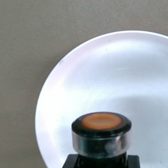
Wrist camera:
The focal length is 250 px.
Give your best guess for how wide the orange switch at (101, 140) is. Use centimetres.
Approx. 3.1 cm
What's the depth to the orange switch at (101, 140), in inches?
Approx. 5.2 in
